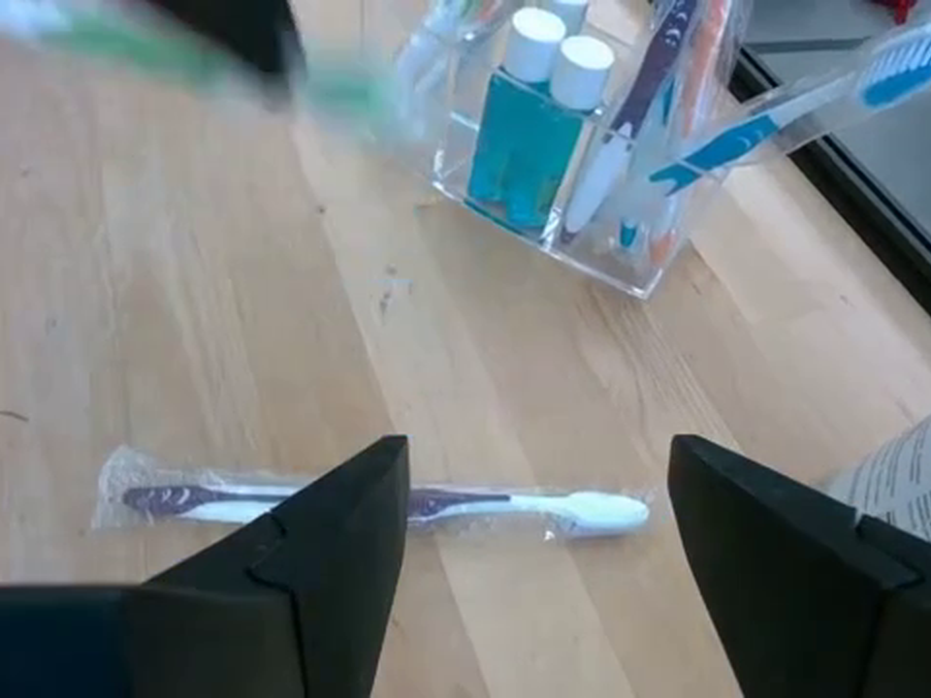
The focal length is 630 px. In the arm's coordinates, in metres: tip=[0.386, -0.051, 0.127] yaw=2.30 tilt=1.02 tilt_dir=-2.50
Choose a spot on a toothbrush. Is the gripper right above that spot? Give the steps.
Toothbrush: at (594, 514)
Where the gripper would land: (459, 633)
Offset right in the image ≈ 0.047 m
Offset up in the image ≈ 0.039 m
Image right, in the arm's axes = (cos(yaw), sin(yaw)) = (cos(2.30), sin(2.30)) = (-0.666, 0.746)
Image up, in the arm's axes = (-sin(yaw), cos(yaw)) = (-0.746, -0.666)
Move = offset right * image right + offset up * image up = 0.047 * (-0.666, 0.746) + 0.039 * (-0.746, -0.666) = (-0.060, 0.009) m
Goal = tip + move = (0.386, -0.051) + (-0.060, 0.009) = (0.326, -0.042) m
Distance to move = sqrt((-0.060)^2 + 0.009^2) = 0.061 m
Lined up (within 0.02 m)? 0.061 >= 0.02, so no
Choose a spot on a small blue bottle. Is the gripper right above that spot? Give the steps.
Small blue bottle: at (516, 103)
Where the gripper would land: (459, 633)
Offset right in the image ≈ 0.012 m
Offset up in the image ≈ 0.194 m
Image right, in the arm's axes = (cos(yaw), sin(yaw)) = (cos(2.30), sin(2.30)) = (-0.666, 0.746)
Image up, in the arm's axes = (-sin(yaw), cos(yaw)) = (-0.746, -0.666)
Move = offset right * image right + offset up * image up = 0.012 * (-0.666, 0.746) + 0.194 * (-0.746, -0.666) = (-0.153, -0.120) m
Goal = tip + move = (0.386, -0.051) + (-0.153, -0.120) = (0.233, -0.171) m
Distance to move = sqrt((-0.153)^2 + (-0.120)^2) = 0.194 m
Lined up (within 0.02 m)? 0.194 >= 0.02, so no
